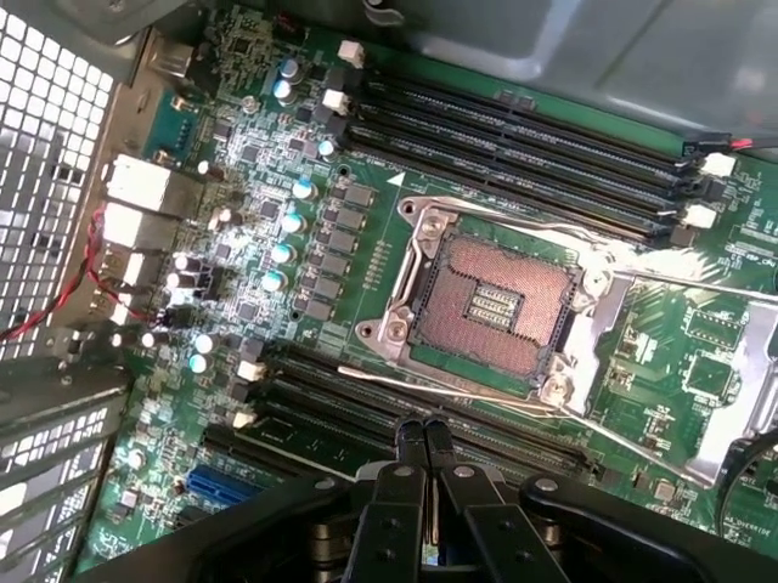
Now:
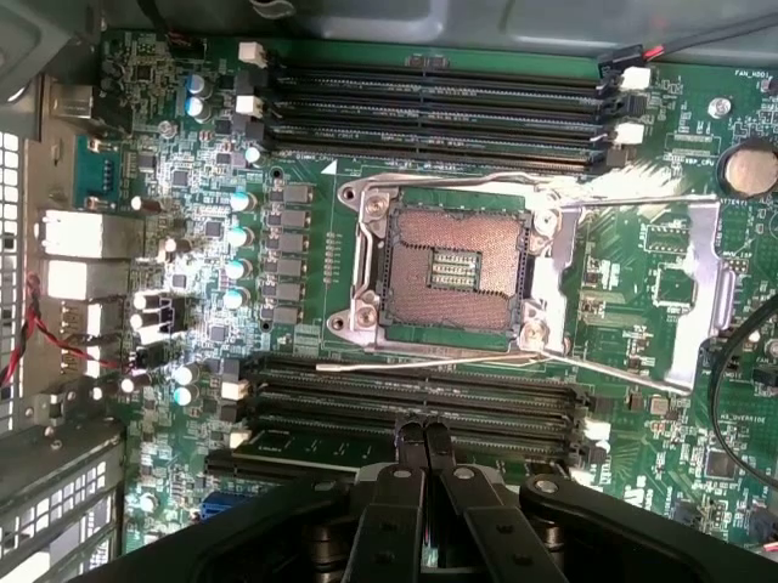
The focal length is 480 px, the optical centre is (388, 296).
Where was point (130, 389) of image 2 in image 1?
[150, 344]
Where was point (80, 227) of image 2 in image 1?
[146, 178]
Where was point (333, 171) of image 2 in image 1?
[399, 183]
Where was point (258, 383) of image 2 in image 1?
[275, 369]
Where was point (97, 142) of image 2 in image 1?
[181, 101]
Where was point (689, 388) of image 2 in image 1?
[711, 482]
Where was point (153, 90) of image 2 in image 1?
[246, 65]
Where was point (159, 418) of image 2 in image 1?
[169, 379]
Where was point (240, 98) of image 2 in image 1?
[329, 92]
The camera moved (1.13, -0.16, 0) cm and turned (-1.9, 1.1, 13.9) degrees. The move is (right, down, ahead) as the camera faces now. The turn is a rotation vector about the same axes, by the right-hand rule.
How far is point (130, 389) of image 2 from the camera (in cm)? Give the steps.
Same point in image 1: (150, 344)
Lens distortion: small
With the camera's turn undone = (150, 344) rotated by (1.9, -1.1, -13.9) degrees = (156, 386)
Disparity in x = 156 − 130 = 26 px
Pixels from centre = 156 − 388 = -232 px
Depth = (focal length × move right − pixels from centre × move ahead) / disparity = (480 × 1.13 − (-232) × 0) / 26 = (542.4 − 0) / 26 = 542.4 / 26 = 20.9 cm
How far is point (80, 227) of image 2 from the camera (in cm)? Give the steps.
Same point in image 1: (146, 178)
Lens distortion: small
With the camera's turn undone = (146, 178) rotated by (1.9, -1.1, -13.9) degrees = (109, 224)
Disparity in x = 109 − 80 = 29 px
Pixels from centre = 109 − 388 = -279 px
Depth = (focal length × move right − pixels from centre × move ahead) / disparity = (480 × 1.13 − (-279) × 0) / 29 = (542.4 − 0) / 29 = 542.4 / 29 = 18.7 cm
